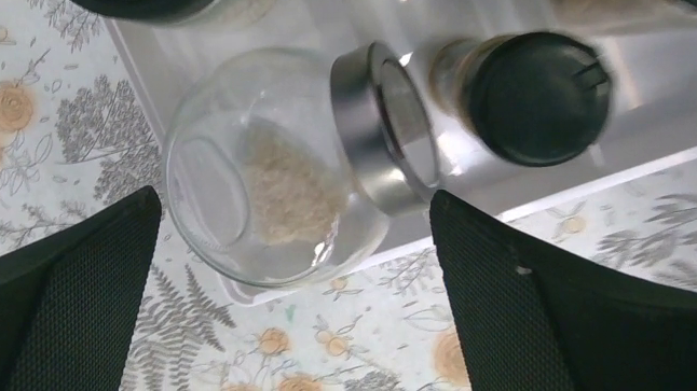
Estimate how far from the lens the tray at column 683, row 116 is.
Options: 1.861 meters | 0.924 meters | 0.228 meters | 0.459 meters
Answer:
0.228 meters
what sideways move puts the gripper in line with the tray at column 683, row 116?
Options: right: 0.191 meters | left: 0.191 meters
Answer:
right: 0.191 meters
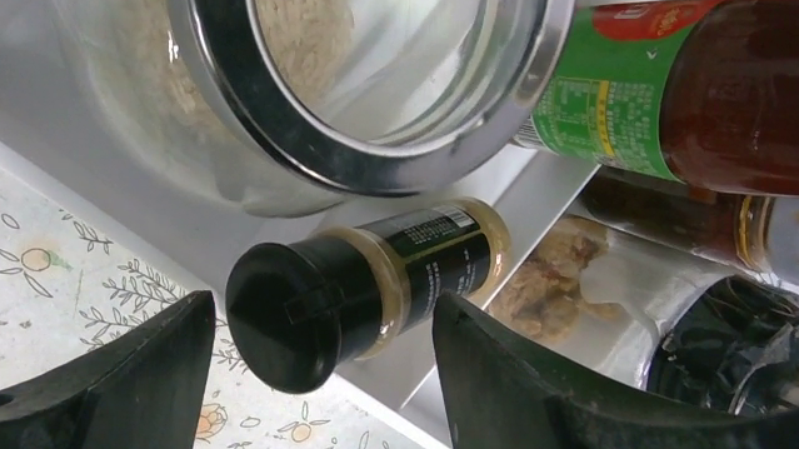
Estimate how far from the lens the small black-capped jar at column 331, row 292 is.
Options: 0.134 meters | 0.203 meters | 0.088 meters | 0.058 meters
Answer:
0.134 meters
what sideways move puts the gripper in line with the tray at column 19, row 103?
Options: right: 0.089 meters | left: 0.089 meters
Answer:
left: 0.089 meters
